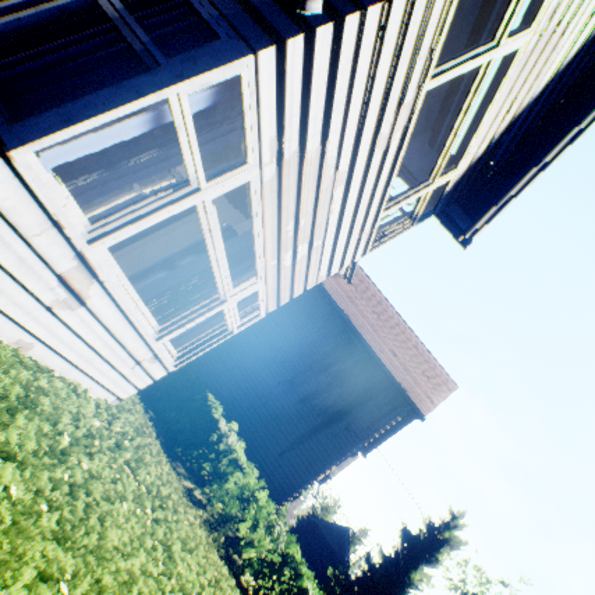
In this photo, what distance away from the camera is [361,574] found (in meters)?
32.7

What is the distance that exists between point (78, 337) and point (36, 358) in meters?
0.40

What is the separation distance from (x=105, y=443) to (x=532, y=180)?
7501mm

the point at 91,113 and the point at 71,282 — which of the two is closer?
the point at 91,113

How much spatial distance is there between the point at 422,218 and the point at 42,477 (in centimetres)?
656

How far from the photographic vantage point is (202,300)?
6.15m

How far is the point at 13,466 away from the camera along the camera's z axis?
104 inches

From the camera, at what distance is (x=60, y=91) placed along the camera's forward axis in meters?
3.30

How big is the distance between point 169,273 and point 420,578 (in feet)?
112

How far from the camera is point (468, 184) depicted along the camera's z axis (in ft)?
25.1

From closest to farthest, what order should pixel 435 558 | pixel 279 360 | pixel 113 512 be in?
pixel 113 512 < pixel 279 360 < pixel 435 558

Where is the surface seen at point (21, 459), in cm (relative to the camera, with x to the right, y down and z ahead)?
(-173, 104, 282)

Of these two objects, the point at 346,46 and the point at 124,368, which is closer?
the point at 346,46

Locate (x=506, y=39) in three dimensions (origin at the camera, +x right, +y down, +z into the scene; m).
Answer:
(2.19, -2.64, 4.85)

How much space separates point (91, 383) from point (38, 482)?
2444mm

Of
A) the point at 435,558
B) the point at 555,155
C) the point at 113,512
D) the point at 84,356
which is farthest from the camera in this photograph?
the point at 435,558

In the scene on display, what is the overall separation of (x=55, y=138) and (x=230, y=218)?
5237 mm

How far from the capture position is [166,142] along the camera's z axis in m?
3.83

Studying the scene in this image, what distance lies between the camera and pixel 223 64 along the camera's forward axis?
308cm

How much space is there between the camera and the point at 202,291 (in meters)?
5.98

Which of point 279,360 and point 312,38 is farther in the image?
point 279,360

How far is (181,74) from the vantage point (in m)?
3.02

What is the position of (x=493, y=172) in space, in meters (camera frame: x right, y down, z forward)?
(3.44, -2.13, 7.88)
